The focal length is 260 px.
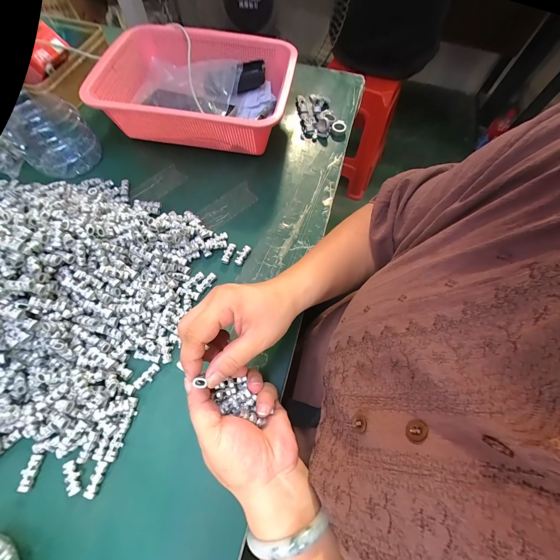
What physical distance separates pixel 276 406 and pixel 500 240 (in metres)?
0.220

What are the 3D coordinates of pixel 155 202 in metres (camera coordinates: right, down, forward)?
(-0.186, -0.116, 0.391)

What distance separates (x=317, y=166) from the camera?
43.3 centimetres

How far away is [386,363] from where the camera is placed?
192 millimetres

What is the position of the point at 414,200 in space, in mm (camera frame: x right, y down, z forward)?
(141, -83, 272)

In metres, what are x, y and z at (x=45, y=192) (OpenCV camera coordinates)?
(-0.342, -0.127, 0.380)

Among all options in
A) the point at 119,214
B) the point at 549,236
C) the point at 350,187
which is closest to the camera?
the point at 549,236

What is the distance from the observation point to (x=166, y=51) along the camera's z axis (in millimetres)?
460

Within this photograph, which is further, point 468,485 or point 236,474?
point 236,474

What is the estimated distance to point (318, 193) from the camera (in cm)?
41.7

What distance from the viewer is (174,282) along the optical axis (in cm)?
33.1

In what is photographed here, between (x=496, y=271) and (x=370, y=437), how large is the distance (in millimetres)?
135

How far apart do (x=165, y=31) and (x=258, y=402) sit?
1.961 ft

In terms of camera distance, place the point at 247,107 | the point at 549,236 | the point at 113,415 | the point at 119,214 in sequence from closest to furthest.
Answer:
the point at 549,236
the point at 113,415
the point at 119,214
the point at 247,107

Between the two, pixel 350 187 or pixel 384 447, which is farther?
pixel 350 187

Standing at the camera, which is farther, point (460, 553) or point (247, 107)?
point (247, 107)

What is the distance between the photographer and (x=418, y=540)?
13.3cm

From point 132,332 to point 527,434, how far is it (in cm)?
33.7

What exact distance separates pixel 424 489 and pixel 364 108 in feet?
3.765

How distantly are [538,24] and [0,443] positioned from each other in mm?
2797

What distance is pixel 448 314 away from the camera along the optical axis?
6.87 inches

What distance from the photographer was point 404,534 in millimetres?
139

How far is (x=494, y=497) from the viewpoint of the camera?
0.124 m
